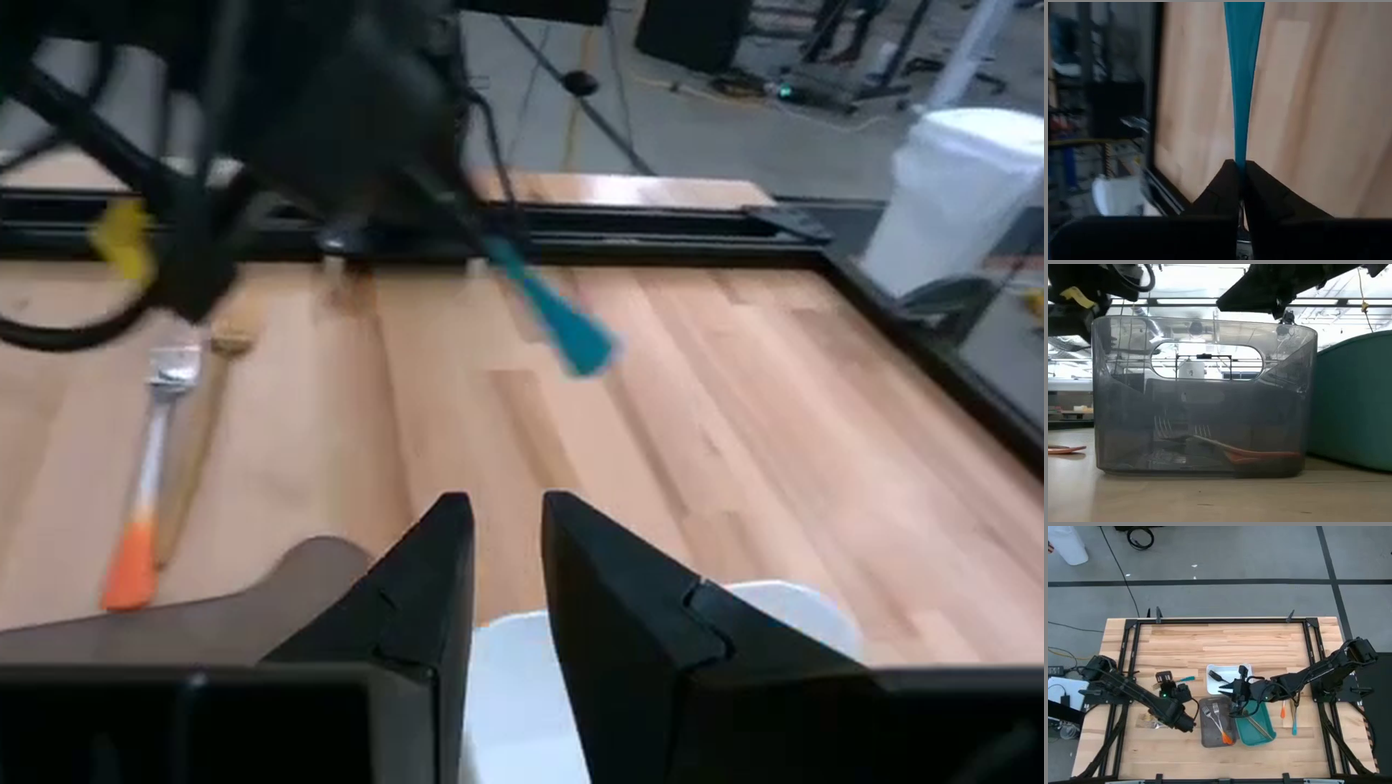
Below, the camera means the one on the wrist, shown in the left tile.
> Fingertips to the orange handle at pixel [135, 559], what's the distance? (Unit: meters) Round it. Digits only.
0.26
